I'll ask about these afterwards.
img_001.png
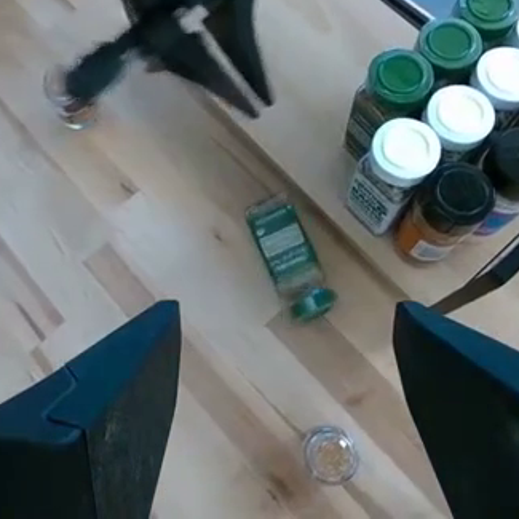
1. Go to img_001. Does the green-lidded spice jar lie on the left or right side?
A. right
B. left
A
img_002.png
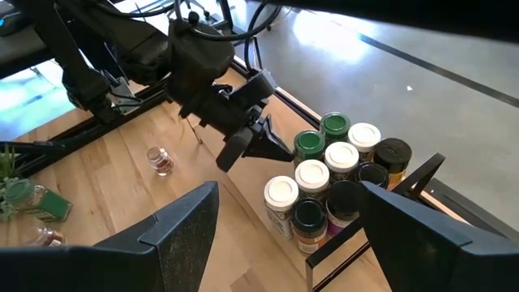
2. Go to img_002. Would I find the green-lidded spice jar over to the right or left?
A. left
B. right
A
